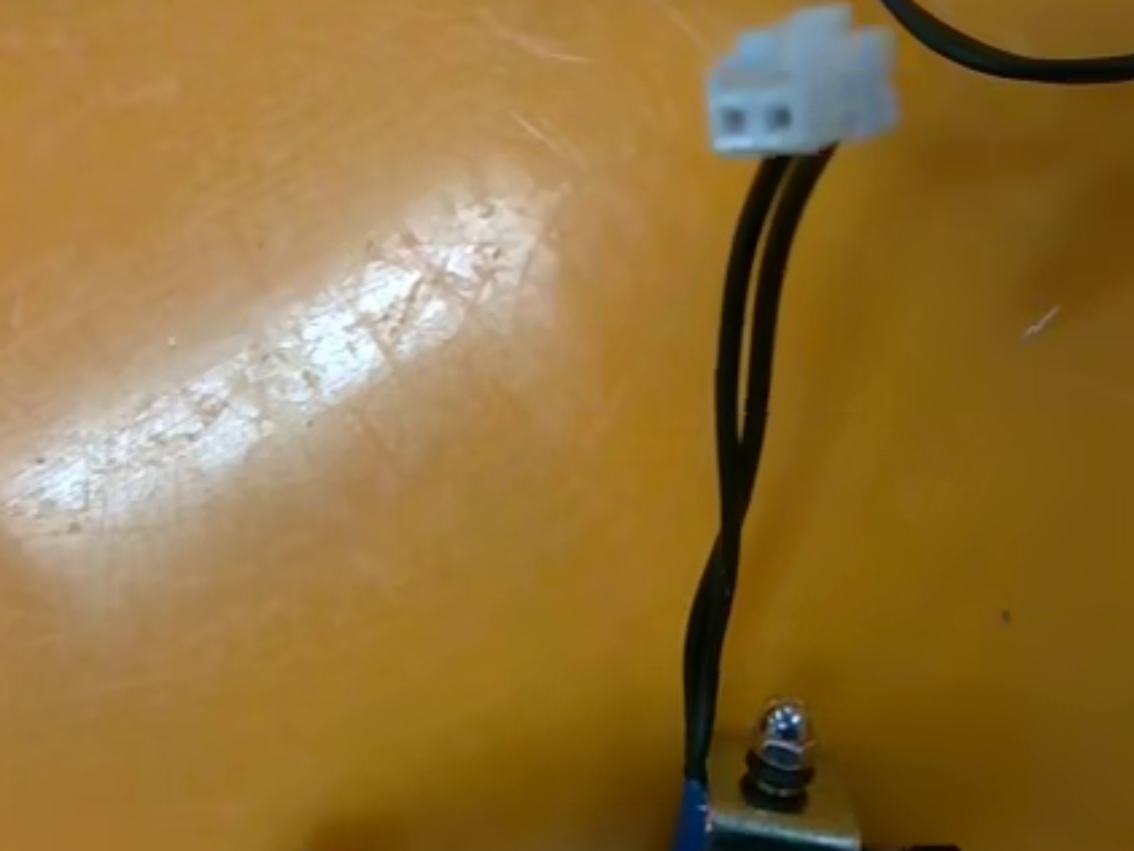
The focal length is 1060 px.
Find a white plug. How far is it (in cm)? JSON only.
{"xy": [809, 79], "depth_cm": 9.3}
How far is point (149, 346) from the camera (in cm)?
10.0
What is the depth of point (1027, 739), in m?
0.100
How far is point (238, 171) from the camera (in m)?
0.097
